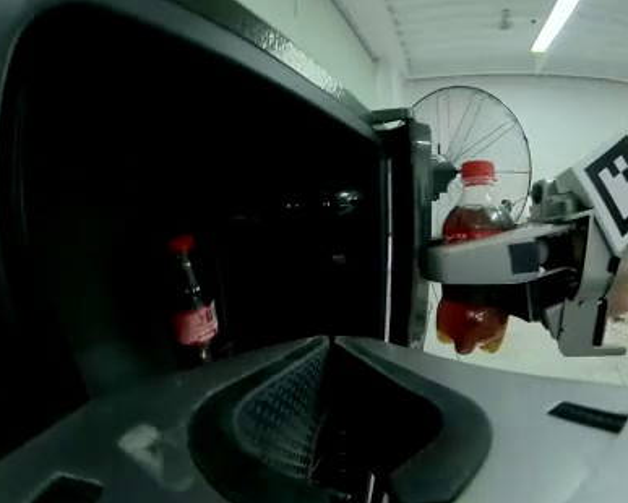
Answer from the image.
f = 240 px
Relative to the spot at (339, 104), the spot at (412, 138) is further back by 0.10 meters.
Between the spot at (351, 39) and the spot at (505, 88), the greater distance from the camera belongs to the spot at (505, 88).
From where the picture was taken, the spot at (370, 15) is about 1.50 meters away.
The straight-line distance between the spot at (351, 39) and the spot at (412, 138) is 2.19 meters.
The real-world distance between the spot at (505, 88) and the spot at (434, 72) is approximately 1.01 meters.
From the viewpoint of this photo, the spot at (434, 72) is 2.56 meters away.
